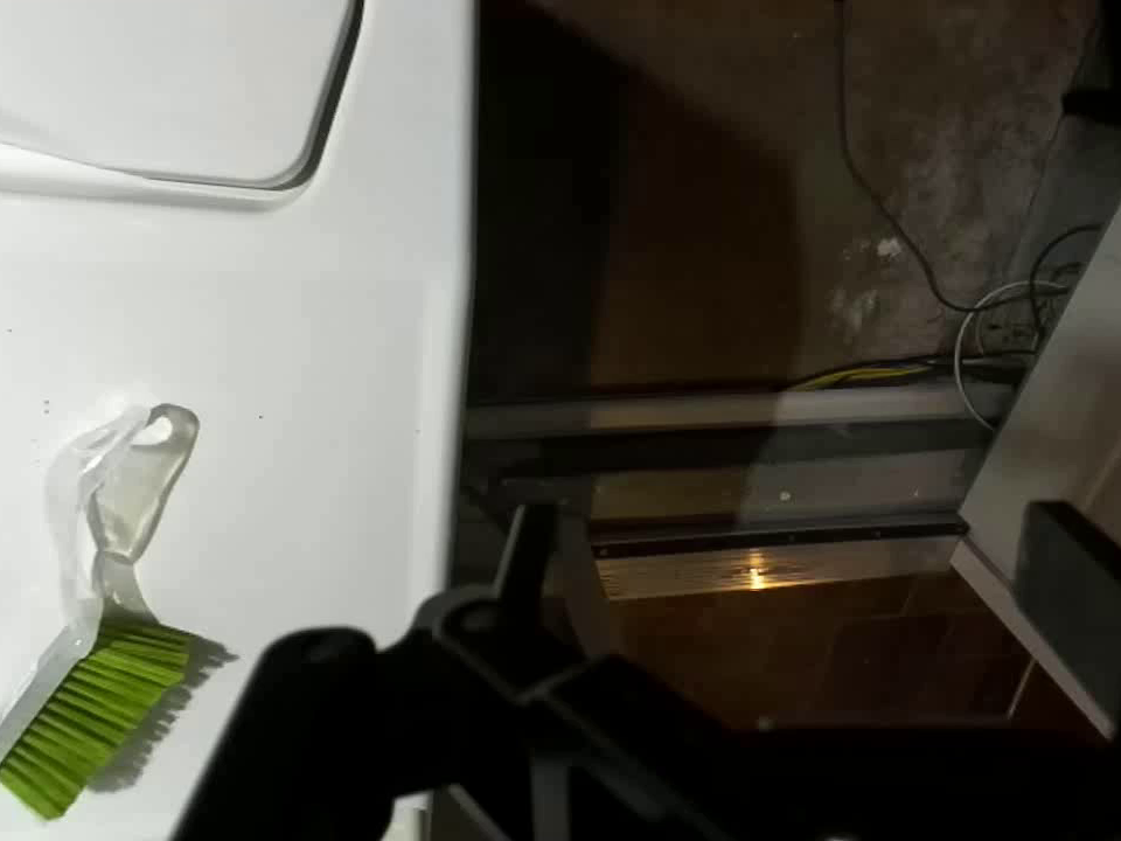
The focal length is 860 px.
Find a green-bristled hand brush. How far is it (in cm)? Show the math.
Position in the image: (106, 696)
Endpoints: (59, 685), (130, 736)
Span in pixels = √((130 - 59)² + (736 - 685)²) = 87 px
Physical span ≈ 4.9 cm
Depth = focal length × physical span / span in pixels = 860 × 4.9 / 87 = 48.4 cm
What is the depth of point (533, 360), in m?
1.47
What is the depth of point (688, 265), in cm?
144.6
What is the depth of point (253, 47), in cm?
38.7
